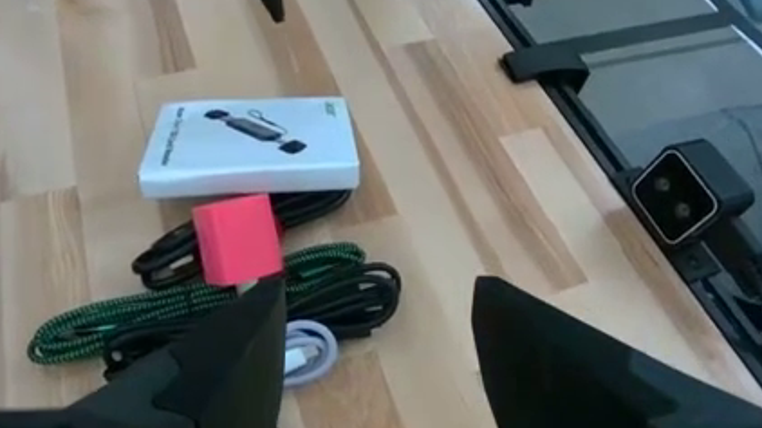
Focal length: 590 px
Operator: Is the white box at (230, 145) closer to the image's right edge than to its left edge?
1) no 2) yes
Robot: 1
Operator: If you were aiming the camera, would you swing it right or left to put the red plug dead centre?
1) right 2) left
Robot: 2
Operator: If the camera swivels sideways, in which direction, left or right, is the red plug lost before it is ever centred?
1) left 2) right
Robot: 2
